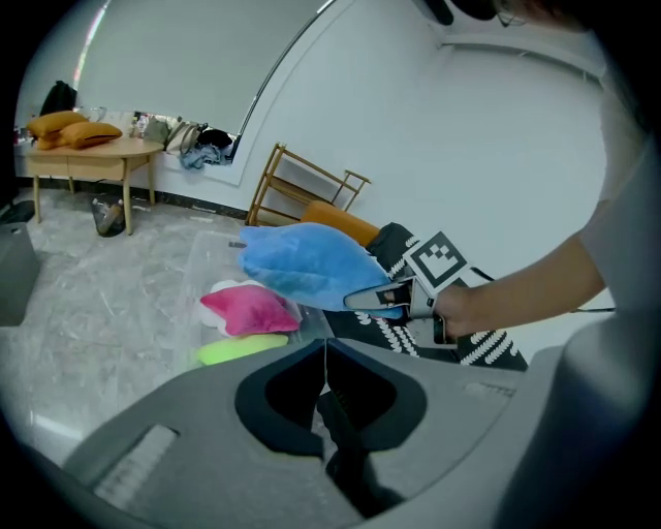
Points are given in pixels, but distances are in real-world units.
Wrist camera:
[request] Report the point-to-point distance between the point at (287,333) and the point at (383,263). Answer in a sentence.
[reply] The distance is about 755 mm.
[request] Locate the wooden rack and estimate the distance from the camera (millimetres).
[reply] (305,185), 1324 mm
